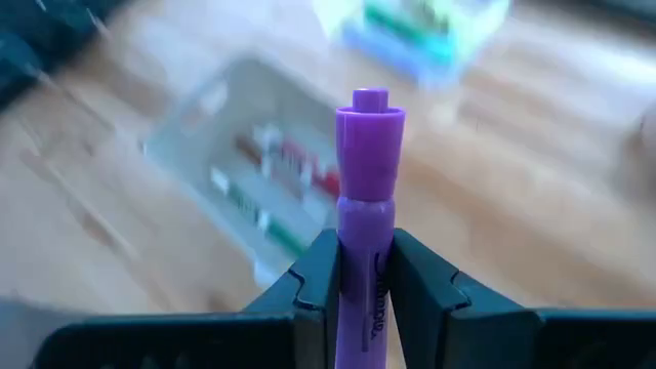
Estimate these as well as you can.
[request] Camera distance of the purple marker at (366, 195) (cm)? A rough figure will do.
[reply] About 9 cm from the camera.
[request] The spot at (12, 90) — depth (cm)? A rough figure will do.
[reply] Somewhere near 46 cm.
[request] Would you say the spot at (293, 189) or the spot at (408, 286) is farther from the camera?
[reply] The spot at (293, 189) sits farther back.
